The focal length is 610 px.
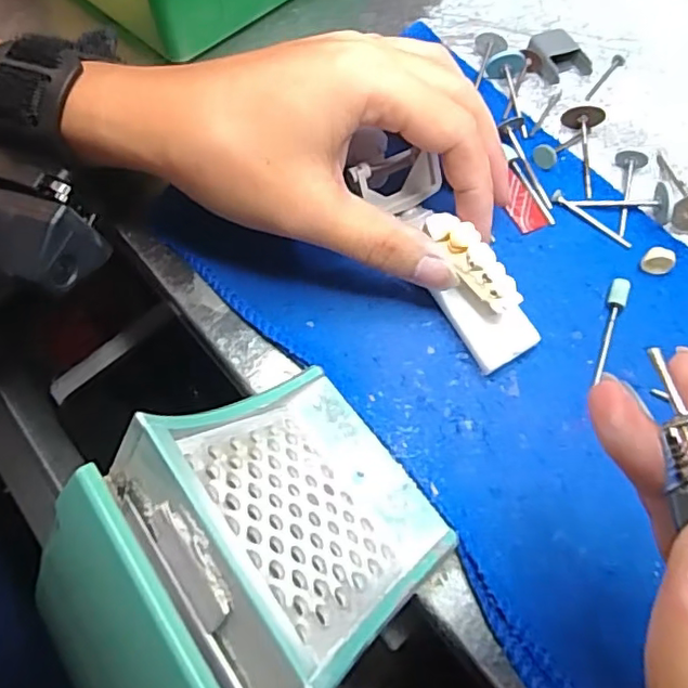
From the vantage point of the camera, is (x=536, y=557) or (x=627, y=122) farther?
(x=627, y=122)

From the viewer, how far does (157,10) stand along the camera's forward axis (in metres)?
0.260

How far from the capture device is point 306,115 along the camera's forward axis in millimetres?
196

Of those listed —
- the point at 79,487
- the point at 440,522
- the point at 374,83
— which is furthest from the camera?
the point at 440,522

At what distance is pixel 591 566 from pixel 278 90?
189mm

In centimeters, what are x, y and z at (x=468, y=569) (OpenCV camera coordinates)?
(4.0, 6.8, 21.5)

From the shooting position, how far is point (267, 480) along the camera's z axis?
193 millimetres

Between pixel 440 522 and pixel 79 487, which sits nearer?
pixel 79 487

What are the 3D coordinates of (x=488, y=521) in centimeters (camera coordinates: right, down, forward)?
(4.9, 5.6, 22.4)

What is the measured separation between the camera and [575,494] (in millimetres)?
229

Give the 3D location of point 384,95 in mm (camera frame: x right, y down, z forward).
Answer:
(13, -86, 195)

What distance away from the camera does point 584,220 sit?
27.0cm

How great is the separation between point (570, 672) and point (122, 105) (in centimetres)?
23.2

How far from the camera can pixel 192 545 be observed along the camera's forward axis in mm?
153

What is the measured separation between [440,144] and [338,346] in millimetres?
87

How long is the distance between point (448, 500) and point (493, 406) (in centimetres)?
3.8

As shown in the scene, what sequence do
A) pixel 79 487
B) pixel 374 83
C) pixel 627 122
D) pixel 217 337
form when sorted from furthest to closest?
pixel 627 122 → pixel 217 337 → pixel 374 83 → pixel 79 487

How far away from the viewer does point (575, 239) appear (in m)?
0.267

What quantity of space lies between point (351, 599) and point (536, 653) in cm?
6.6

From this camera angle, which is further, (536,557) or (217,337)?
(217,337)

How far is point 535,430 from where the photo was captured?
237 millimetres

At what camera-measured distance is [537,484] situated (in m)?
0.230

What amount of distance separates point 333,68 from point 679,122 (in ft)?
0.697
